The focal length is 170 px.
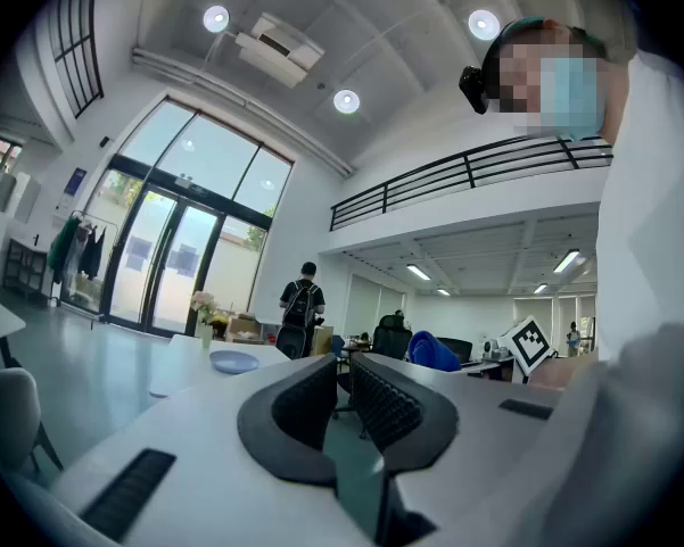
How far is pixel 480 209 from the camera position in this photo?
1699 millimetres

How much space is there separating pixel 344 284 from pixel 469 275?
3480mm

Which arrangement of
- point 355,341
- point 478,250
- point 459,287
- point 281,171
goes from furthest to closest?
1. point 459,287
2. point 355,341
3. point 281,171
4. point 478,250

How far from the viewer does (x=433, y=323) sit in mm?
5753

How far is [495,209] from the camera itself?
5.124ft

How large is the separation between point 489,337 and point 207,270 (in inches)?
300.48

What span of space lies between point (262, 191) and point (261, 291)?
2.190 m

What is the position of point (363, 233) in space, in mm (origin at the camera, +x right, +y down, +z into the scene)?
(392, -724, 3054)

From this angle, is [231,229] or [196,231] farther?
[231,229]

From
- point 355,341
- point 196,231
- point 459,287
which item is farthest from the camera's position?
point 459,287

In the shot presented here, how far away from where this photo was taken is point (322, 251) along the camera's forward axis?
150.82 inches

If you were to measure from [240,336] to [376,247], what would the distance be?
122.84 inches

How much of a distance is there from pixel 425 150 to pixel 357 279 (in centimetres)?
361.6

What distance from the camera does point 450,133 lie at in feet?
7.618

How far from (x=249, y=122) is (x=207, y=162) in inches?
51.23

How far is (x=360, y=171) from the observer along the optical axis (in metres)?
4.035

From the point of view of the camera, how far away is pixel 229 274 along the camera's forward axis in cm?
288.8

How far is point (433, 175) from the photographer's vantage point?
2522 millimetres

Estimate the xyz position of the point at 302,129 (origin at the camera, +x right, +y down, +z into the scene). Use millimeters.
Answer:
(-954, -3463, 3327)

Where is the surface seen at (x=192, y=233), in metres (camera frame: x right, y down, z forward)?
(-2.651, -0.699, 2.452)

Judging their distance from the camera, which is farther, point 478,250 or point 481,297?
point 481,297

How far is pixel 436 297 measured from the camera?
5.927m

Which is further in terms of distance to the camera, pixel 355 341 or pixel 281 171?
pixel 355 341
